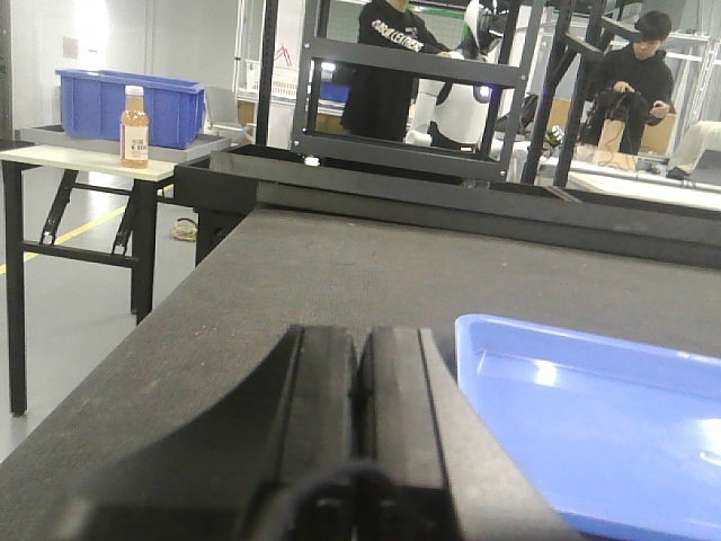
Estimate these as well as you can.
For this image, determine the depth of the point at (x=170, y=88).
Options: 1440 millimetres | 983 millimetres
1440 millimetres
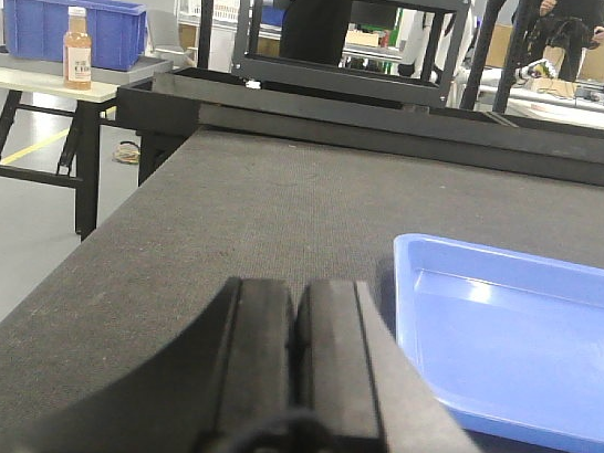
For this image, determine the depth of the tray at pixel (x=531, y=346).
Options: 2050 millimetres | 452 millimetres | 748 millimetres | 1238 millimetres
452 millimetres
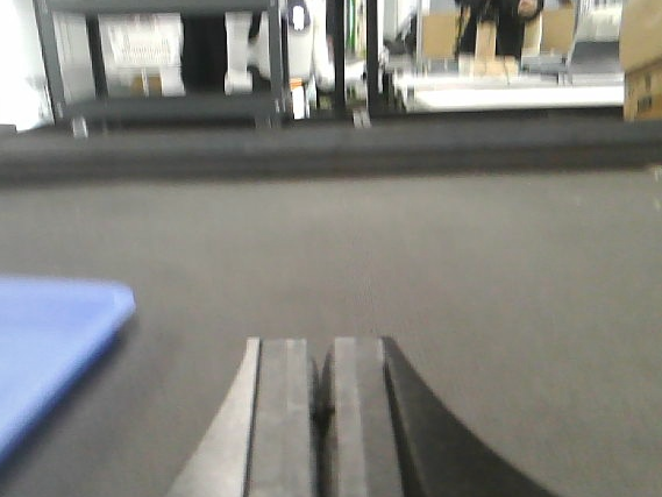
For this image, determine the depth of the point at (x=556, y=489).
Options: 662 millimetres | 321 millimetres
321 millimetres
